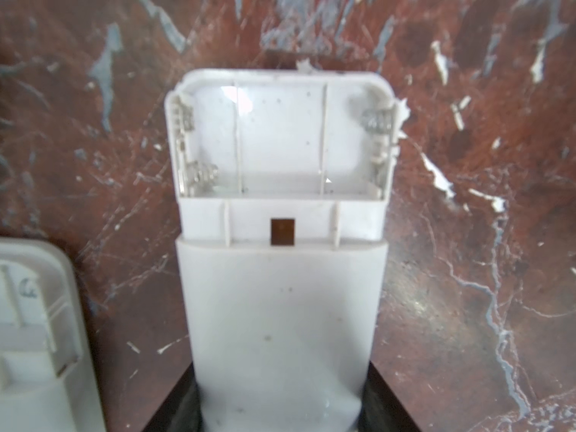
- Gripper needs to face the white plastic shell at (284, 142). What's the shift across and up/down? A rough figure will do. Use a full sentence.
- The horizontal and vertical correction to target the white plastic shell at (284, 142) is 0 cm to the right and 8 cm up.
